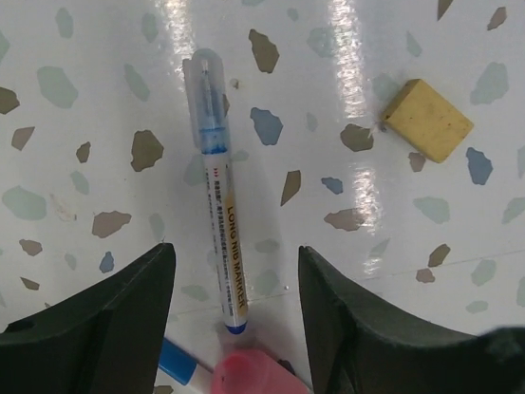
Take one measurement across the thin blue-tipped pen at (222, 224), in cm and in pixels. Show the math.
Actual span ≈ 13.2 cm
Edges: (202, 58), (236, 333)
Span in the image = √((236 - 202)² + (333 - 58)²) = 277 px
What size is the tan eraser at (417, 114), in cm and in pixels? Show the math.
Actual span ≈ 3.4 cm
Edges: (396, 96), (456, 147)
Span in the image = √((456 - 396)² + (147 - 96)²) = 79 px
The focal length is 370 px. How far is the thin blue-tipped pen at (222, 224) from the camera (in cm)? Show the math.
Distance = focal length · actual span / span in the image = 370 · 13.2 / 277 = 17.6 cm
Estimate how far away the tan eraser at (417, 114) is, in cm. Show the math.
Distance = focal length · actual span / span in the image = 370 · 3.4 / 79 = 15.9 cm
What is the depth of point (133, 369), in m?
0.094
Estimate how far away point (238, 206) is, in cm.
17.8
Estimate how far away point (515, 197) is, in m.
0.179
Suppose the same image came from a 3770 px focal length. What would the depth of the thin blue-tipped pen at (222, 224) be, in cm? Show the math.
Distance = focal length · actual span / span in the image = 3770 · 13.2 / 277 = 179.7 cm
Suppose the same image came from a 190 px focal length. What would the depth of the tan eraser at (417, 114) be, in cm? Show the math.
Distance = focal length · actual span / span in the image = 190 · 3.4 / 79 = 8.2 cm
